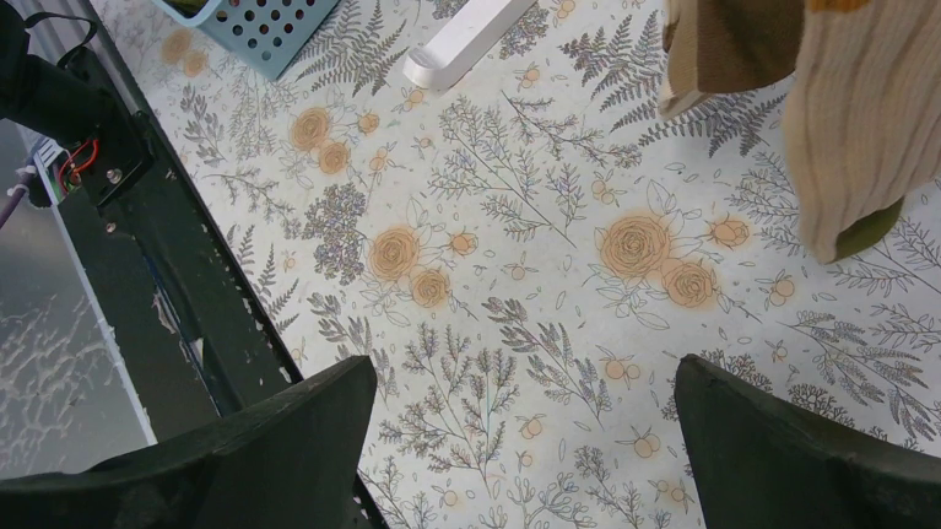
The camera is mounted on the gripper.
**The blue basket @ 261,30, left or right of the fingertips, and how much?
(A) right: 21.5 cm
(B) left: 21.5 cm**
(B) left: 21.5 cm

**What's the along-axis gap between the gripper tips and the blue basket @ 261,30?
(A) 7.7 cm
(B) 3.5 cm
(C) 16.7 cm
(D) 36.3 cm**
(D) 36.3 cm

